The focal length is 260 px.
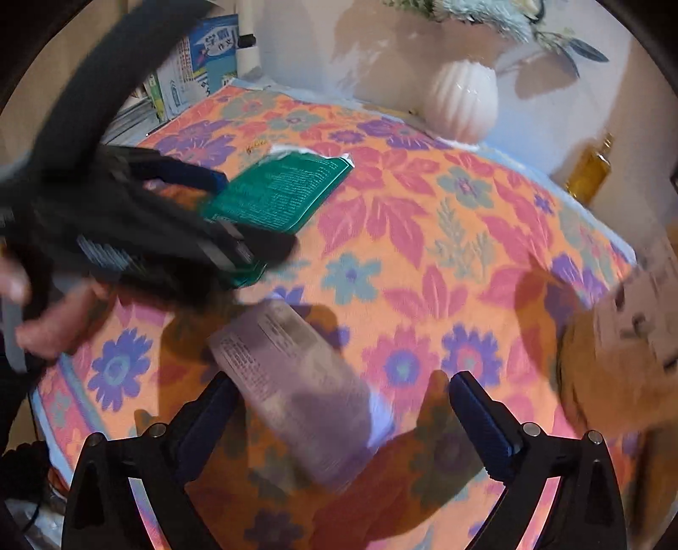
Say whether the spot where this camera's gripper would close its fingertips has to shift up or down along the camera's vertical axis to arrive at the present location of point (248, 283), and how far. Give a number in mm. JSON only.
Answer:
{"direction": "up", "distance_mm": 46}

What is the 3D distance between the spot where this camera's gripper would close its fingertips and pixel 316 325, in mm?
27

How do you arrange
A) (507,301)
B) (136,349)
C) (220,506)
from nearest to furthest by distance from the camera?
1. (220,506)
2. (136,349)
3. (507,301)

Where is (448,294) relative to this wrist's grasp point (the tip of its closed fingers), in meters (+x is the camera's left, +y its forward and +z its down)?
(-0.062, 0.016, -0.040)

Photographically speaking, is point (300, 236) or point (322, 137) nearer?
point (300, 236)

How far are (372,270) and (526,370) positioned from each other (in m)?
0.111

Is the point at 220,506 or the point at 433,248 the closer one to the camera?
the point at 220,506

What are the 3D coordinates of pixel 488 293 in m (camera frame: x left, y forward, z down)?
(-0.093, 0.147, -0.004)

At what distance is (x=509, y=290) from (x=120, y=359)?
0.826ft

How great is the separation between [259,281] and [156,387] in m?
0.085

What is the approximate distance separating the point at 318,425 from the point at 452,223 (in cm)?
16.5

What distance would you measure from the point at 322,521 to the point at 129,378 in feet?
0.412

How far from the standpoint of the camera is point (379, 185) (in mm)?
196

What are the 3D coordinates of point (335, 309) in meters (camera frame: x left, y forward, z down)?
(0.003, 0.137, 0.005)

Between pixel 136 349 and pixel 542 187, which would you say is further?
pixel 542 187

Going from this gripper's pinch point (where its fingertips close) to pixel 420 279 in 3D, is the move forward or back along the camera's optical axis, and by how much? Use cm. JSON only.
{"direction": "forward", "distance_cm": 2.0}

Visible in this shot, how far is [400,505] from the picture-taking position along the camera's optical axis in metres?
0.087

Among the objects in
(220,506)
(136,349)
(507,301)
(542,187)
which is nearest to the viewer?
(220,506)

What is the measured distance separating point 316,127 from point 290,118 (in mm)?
51

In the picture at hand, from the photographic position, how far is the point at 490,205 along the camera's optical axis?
19.6 centimetres

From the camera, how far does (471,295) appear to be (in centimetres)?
14.5

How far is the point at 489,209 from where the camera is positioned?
19.3 cm

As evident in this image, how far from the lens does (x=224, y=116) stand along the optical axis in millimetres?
292

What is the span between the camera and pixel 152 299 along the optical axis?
134 mm

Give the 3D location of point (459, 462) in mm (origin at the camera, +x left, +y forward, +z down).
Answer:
(-56, 97, 77)

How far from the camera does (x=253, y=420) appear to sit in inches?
4.15

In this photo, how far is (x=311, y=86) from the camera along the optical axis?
38.1 centimetres
